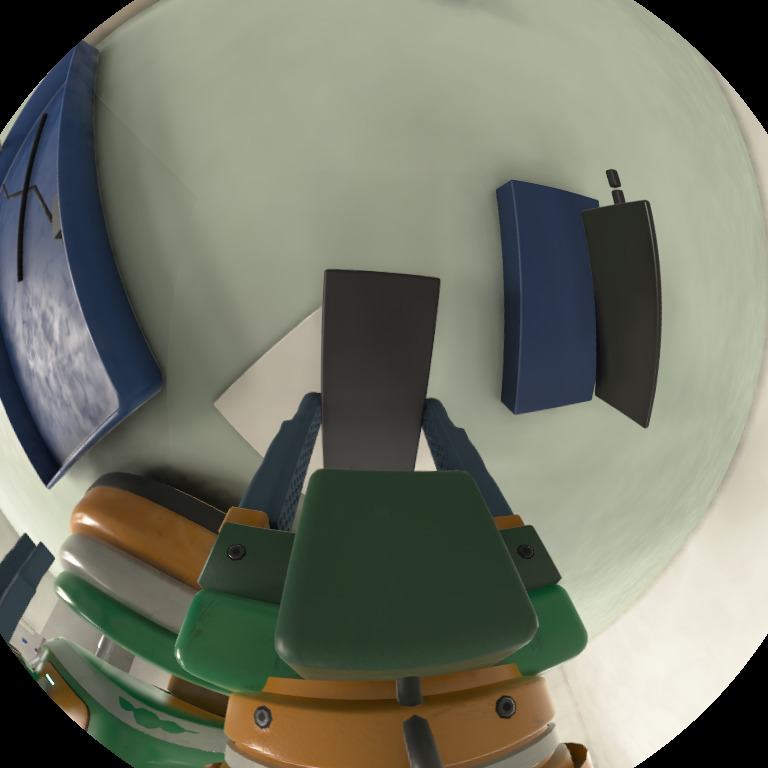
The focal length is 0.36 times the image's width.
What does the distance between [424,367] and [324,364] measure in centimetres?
5.4

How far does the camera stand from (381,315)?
0.451 ft

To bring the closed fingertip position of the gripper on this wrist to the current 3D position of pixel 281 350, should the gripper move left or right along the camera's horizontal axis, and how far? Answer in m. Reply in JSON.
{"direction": "left", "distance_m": 0.070}

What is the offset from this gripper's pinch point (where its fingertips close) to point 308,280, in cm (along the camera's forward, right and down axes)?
(1.7, -4.8, -8.9)

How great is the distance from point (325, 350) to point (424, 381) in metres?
0.056

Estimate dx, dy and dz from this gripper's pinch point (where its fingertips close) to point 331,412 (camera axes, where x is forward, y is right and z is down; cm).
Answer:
(-1.3, -2.3, 0.2)

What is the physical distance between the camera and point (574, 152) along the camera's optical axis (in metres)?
0.146

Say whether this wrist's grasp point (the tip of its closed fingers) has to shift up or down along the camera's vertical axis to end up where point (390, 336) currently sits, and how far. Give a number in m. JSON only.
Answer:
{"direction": "up", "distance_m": 0.039}

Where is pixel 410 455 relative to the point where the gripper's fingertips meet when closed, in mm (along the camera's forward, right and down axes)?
(1, 24, 30)

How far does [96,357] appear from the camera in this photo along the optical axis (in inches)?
6.98

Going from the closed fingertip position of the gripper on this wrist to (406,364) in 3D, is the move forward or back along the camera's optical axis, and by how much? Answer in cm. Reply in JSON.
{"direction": "back", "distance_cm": 2.0}

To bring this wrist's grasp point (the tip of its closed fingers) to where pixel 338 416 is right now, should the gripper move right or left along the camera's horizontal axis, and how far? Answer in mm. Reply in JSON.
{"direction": "left", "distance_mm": 19}

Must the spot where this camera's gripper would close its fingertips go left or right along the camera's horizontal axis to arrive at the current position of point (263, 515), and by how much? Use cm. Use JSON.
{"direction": "left", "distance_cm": 2.8}

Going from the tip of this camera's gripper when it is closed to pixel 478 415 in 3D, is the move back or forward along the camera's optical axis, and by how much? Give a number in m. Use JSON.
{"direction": "forward", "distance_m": 0.065}

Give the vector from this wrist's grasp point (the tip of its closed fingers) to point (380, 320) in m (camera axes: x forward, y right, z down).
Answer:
(-0.030, 0.005, -0.047)

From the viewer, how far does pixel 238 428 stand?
0.717 feet

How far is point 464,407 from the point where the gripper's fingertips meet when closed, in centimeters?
9.8

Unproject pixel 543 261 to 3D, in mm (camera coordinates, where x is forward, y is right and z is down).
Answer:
(161, 114, -87)

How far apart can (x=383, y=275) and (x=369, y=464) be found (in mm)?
112

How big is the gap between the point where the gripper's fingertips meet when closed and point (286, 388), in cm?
8.1
